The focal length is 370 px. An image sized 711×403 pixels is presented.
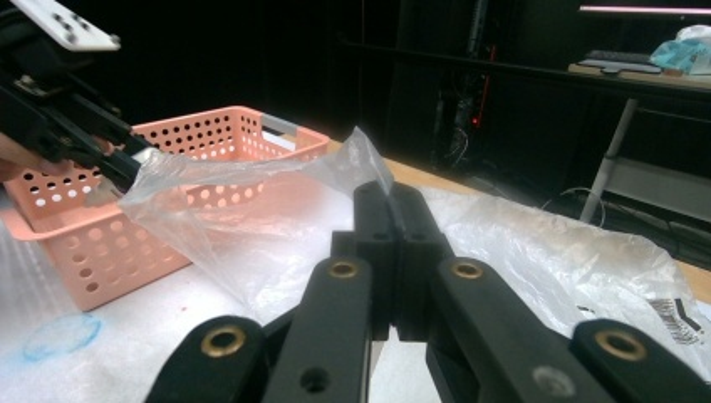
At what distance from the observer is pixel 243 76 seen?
132.4cm

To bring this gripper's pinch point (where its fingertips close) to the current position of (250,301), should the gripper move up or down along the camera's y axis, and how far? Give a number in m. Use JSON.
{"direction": "down", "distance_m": 0.077}

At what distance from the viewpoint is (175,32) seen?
43.08 inches

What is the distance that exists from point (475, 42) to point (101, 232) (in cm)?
197.8

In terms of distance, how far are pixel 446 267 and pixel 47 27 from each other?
300mm

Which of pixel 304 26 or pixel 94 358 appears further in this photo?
pixel 304 26

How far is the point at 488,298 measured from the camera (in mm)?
64

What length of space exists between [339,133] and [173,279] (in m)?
1.377

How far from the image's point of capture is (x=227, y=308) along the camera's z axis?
11.90 inches

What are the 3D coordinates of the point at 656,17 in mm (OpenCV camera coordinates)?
(973, -592, 1170)

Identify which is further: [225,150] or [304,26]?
[304,26]

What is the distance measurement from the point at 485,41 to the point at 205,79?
141.4 centimetres

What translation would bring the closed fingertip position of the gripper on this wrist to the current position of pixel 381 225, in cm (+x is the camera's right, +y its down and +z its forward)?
(-0.2, -0.1, -2.5)

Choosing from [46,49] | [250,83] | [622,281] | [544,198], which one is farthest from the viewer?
[544,198]

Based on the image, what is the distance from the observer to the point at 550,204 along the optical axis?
1.682m

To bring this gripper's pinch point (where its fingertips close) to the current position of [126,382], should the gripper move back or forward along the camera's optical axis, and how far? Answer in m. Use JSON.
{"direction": "forward", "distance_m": 0.130}

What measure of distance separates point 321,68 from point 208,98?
0.486 m

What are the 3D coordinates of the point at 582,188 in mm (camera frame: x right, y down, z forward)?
(958, -52, 1525)

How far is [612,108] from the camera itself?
138.8 centimetres

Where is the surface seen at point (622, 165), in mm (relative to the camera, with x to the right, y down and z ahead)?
(1055, -141, 1424)

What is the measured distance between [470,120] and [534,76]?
102.4 centimetres

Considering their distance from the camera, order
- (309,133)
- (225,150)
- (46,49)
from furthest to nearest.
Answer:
(225,150) → (309,133) → (46,49)

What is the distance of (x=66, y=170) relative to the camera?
26.3 cm

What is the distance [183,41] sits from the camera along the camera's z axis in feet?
3.670

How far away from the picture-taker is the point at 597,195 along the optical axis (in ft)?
4.763

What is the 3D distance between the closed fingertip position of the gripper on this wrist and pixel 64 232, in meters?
0.258

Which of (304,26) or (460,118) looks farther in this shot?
(460,118)
